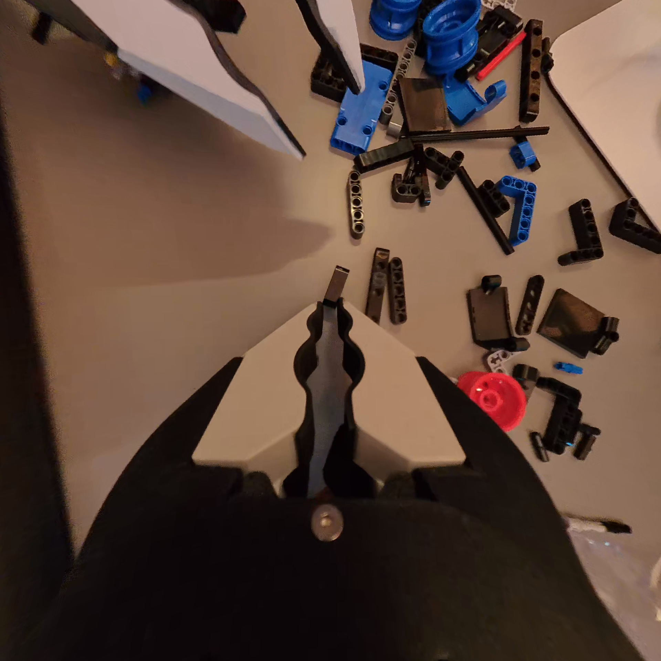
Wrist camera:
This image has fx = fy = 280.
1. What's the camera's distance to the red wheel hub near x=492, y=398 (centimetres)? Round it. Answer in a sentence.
The range from the camera to the red wheel hub near x=492, y=398 is 15 centimetres.
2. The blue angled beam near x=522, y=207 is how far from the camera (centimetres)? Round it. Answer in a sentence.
In camera coordinates, the blue angled beam near x=522, y=207 has a depth of 17 centimetres.
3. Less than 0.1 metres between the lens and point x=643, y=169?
no
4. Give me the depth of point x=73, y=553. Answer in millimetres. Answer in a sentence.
From the lens, point x=73, y=553 is about 140 millimetres away.
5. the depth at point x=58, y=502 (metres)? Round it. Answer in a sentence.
Along the camera's viewing axis, point x=58, y=502 is 0.14 metres out.
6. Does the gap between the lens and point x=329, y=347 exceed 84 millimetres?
yes
